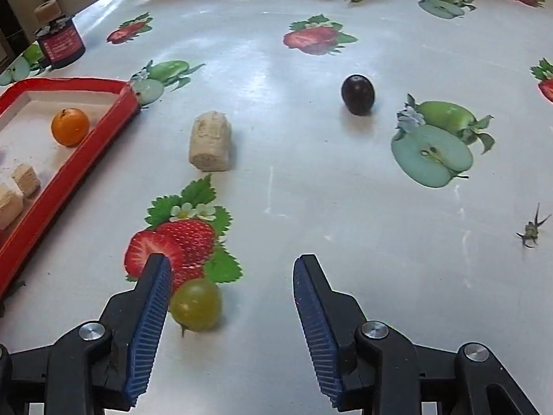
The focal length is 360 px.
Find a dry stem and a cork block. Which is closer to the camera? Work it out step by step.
Dry stem: pixel (532, 228), depth ≈ 15.8 cm
Cork block: pixel (211, 142), depth ≈ 23.0 cm
Depths: 15.8 < 23.0
Closer to the camera: dry stem
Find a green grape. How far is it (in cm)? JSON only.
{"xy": [196, 304], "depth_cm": 16.2}
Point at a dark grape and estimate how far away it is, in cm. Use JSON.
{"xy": [358, 94], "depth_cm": 24.0}
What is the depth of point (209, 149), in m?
0.228
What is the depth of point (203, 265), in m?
0.199
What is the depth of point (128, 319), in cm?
8.4
